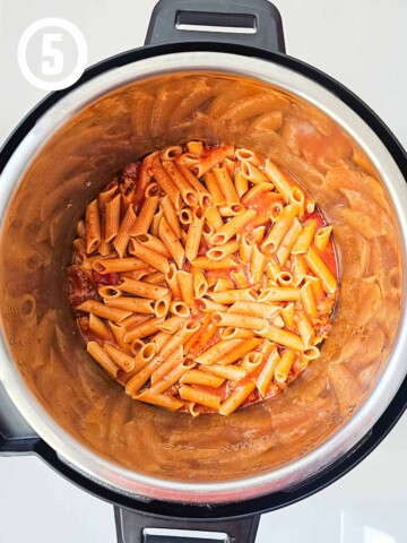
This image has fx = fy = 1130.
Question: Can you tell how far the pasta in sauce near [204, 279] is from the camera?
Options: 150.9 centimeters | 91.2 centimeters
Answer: 91.2 centimeters

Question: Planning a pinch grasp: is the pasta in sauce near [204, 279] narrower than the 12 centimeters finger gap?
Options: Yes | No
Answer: No

